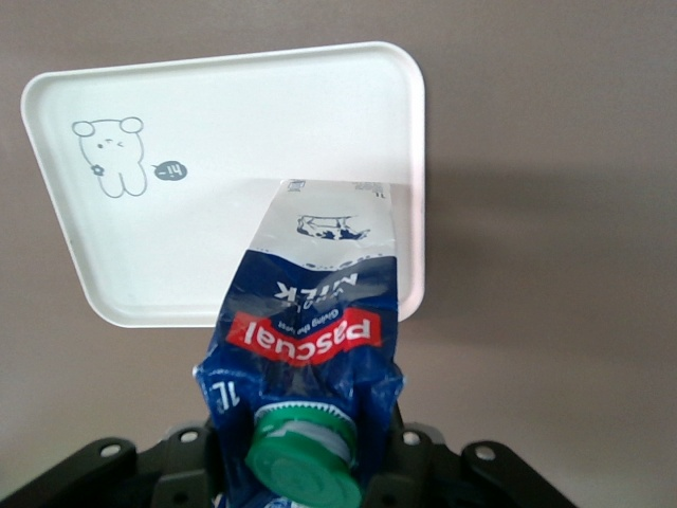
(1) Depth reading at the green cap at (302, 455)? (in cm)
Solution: 10.1
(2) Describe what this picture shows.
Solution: A black gripper holds a blue and white Pascual milk container with a green cap, upside down in the view, above a white tray with a cartoon animal drawing on a plain brownish surface.
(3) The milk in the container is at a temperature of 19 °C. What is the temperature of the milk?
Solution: 19 °C
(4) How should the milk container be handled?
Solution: Grip it firmly but gently so it isn't crushed, and keep it upright if it is open.
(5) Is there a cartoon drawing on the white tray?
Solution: Yes, there is a simple cartoon animal drawn on it.
